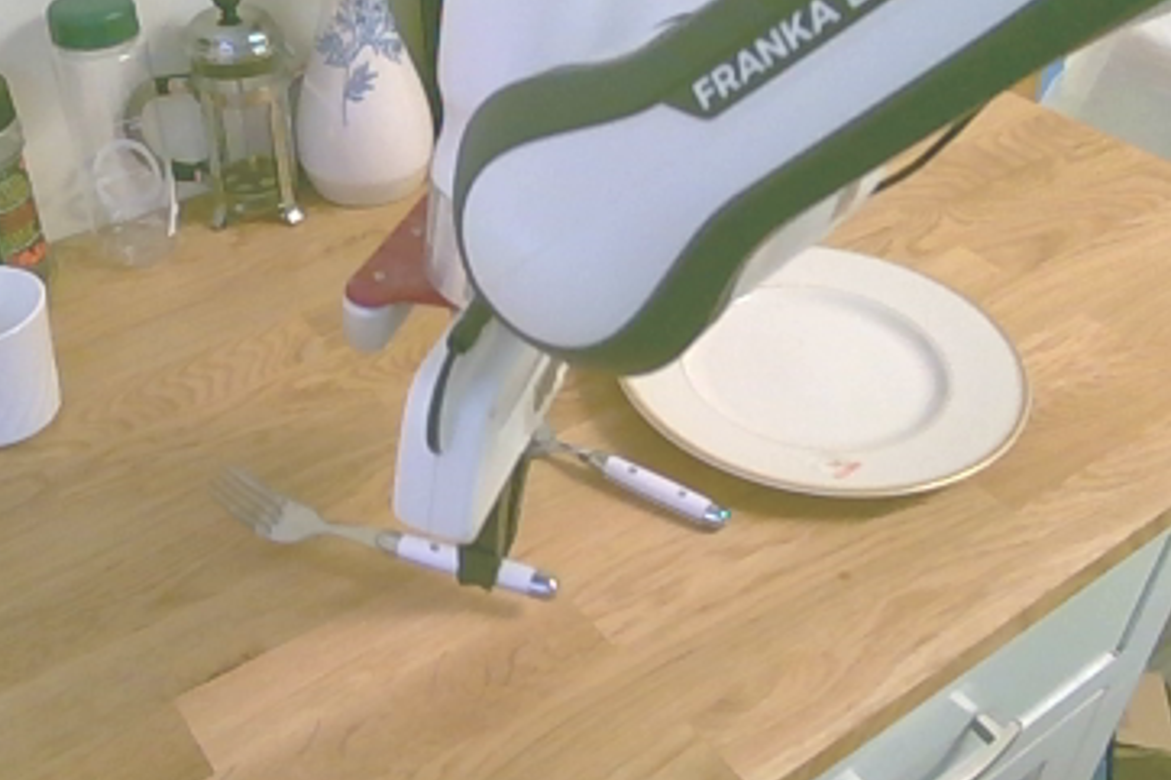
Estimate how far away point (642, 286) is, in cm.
36.7
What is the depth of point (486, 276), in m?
0.40
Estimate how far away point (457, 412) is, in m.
0.49
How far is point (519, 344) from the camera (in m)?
0.52
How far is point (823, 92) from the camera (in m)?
0.32
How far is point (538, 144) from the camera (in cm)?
37.0
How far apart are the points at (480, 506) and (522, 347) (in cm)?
6.8
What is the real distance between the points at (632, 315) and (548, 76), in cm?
7.5
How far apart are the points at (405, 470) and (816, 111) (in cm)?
24.3
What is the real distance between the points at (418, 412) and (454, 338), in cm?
3.5
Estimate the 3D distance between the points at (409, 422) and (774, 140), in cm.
21.4
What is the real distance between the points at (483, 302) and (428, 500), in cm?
8.2
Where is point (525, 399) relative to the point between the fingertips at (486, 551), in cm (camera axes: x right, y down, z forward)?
1.6, -8.3, -10.1
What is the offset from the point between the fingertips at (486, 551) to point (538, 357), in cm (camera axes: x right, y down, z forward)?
2.2, -10.1, -8.6
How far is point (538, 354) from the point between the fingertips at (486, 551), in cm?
13.7
